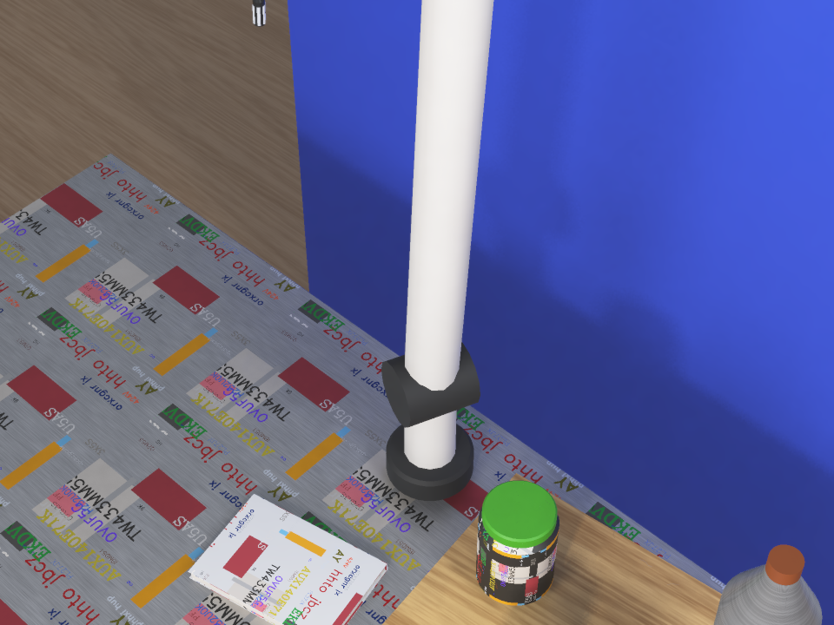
- Guess how far the book at <287, 568> is from the lens. Answer in feet. Roughly is fine.
- Around 5ft
- For this image, determine the depth of the jar at <517, 542>. Answer in feet. Roughly is fine.
- Around 5ft
- Looking at this photo, what's the depth of point <254, 503> (feet)? Roughly is fine.
- Around 6ft
